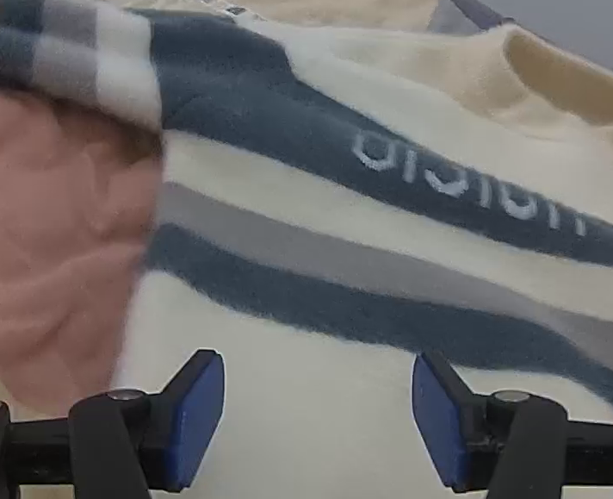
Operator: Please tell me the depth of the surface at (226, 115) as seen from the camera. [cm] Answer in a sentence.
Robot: The camera is 33.6 cm from the surface at (226, 115).
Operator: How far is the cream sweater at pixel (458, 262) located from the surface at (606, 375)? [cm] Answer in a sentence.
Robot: That's roughly 9.6 cm.
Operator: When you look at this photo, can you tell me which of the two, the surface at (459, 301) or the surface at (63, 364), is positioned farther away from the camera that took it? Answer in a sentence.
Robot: The farther one is the surface at (459, 301).
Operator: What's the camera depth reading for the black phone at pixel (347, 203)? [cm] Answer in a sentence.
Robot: This image doesn't seem to have a black phone in it.
